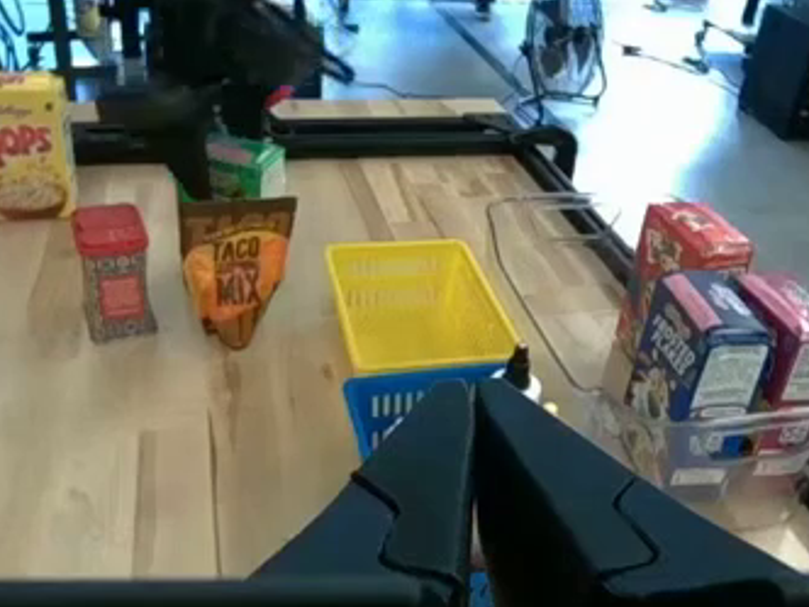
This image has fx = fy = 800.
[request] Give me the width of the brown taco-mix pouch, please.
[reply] Approx. 69 millimeters
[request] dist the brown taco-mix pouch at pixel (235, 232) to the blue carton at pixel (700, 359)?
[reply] Approx. 310 millimeters
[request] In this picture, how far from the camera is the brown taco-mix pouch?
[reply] Approx. 546 millimeters
